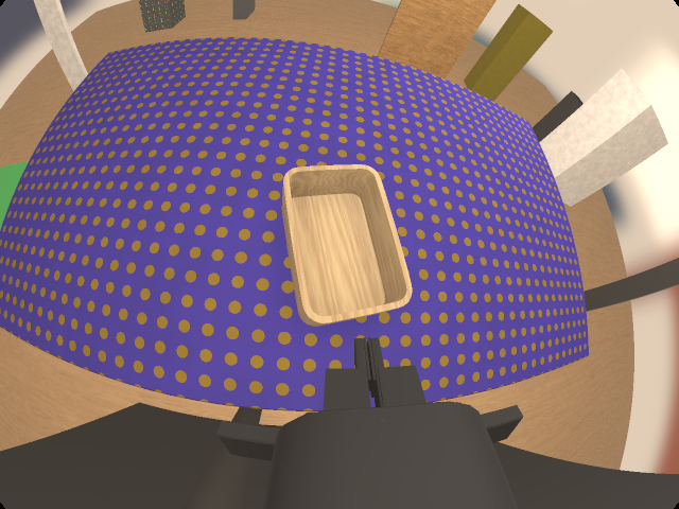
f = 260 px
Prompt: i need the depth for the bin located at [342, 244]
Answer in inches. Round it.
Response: 13 in

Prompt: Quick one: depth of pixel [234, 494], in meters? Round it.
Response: 0.28 m

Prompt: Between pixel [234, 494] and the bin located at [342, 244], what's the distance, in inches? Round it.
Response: 18 in

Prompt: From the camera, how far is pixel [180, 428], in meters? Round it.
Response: 0.68 m

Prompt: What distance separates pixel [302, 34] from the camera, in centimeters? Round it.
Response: 184 cm

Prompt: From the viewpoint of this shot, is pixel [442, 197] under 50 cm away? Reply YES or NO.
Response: YES

